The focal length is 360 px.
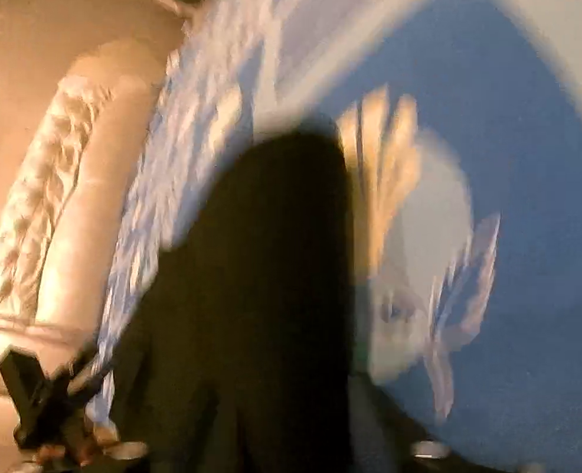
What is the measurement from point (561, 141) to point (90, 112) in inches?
73.30

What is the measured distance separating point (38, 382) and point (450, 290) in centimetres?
45.2

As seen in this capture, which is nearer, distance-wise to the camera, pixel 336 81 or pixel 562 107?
pixel 562 107

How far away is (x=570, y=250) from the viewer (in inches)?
3.28

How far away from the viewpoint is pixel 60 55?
1771 millimetres

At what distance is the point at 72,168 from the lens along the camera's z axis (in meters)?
1.365

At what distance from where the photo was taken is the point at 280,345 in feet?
0.450

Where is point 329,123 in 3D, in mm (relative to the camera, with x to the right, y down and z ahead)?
(24, -72, 222)

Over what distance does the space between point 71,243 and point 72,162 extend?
41.9cm

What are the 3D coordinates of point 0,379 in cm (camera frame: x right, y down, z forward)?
(-104.8, 47.0, 91.2)

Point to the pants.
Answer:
(281, 292)

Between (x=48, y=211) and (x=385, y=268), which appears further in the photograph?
(x=48, y=211)

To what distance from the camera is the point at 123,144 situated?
1.467 meters

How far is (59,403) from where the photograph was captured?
0.307 m

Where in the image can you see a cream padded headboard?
[45,237]

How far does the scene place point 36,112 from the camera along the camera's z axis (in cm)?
158.9

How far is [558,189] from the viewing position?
0.091 m

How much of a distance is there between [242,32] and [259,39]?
15.1 cm

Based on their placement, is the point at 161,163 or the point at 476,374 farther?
the point at 161,163
